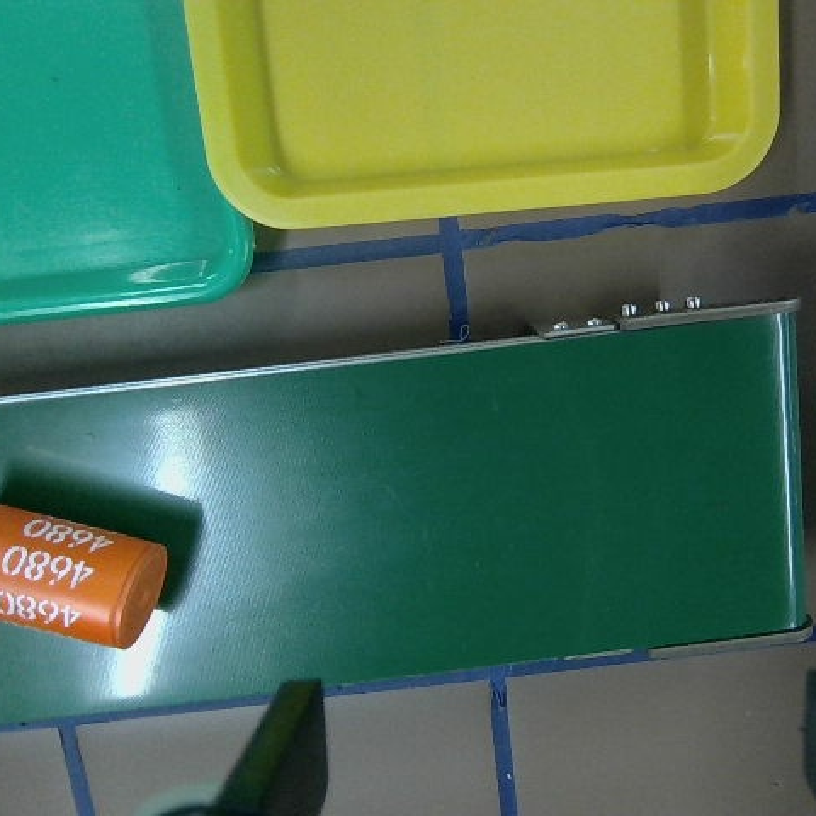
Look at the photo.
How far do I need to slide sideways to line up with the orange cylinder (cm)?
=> left by 21.2 centimeters
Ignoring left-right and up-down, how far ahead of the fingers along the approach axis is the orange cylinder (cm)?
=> around 17.3 centimeters
